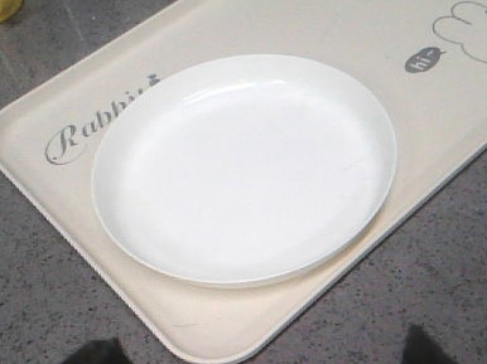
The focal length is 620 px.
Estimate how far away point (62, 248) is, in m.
0.374
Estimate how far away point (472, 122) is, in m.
0.389
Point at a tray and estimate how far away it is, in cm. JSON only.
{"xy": [457, 48], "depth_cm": 43.2}
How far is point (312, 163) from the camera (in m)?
0.381
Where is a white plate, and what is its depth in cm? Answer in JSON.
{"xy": [252, 164], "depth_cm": 38.7}
